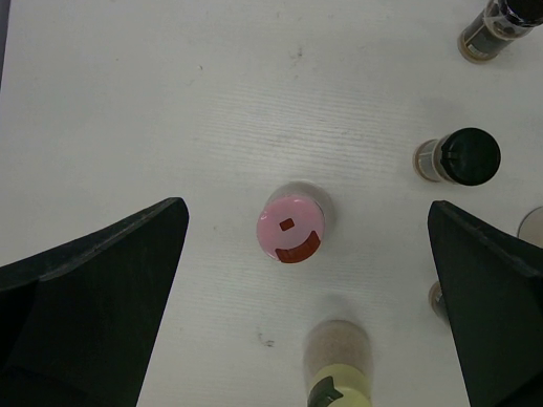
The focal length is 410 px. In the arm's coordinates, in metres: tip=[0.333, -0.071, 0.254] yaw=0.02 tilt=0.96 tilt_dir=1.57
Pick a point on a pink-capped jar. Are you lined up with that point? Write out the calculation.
Pink-capped jar: at (292, 225)
Spot straight below the gripper: (311, 200)
Gap right in the picture ~ -0.011 m
Gap up in the picture ~ -0.017 m
Picture right, in the arm's axes = (cos(yaw), sin(yaw)) = (cos(0.02), sin(0.02)) = (1.000, 0.020)
Picture up, in the arm's axes = (-sin(yaw), cos(yaw)) = (-0.020, 1.000)
Move = gap right * picture right + gap up * picture up = -0.011 * (1.000, 0.020) + (-0.017) * (-0.020, 1.000) = (-0.011, -0.017) m
New position = tip + move = (0.333, -0.071) + (-0.011, -0.017) = (0.322, -0.088) m
Distance to move = sqrt((-0.011)**2 + (-0.017)**2) = 0.02025 m
Lined up (within 0.02 m)? 0.02025 >= 0.02, so no
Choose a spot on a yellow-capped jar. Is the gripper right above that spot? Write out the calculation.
Yellow-capped jar: at (334, 365)
Spot straight below the gripper: (311, 200)
Gap right in the picture ~ 0.019 m
Gap up in the picture ~ -0.124 m
Picture right, in the arm's axes = (cos(yaw), sin(yaw)) = (cos(0.02), sin(0.02)) = (1.000, 0.020)
Picture up, in the arm's axes = (-sin(yaw), cos(yaw)) = (-0.020, 1.000)
Move = gap right * picture right + gap up * picture up = 0.019 * (1.000, 0.020) + (-0.124) * (-0.020, 1.000) = (0.021, -0.124) m
New position = tip + move = (0.333, -0.071) + (0.021, -0.124) = (0.354, -0.195) m
Distance to move = sqrt(0.021**2 + (-0.124)**2) = 0.126 m
Lined up (within 0.02 m)? 0.126 >= 0.02, so no
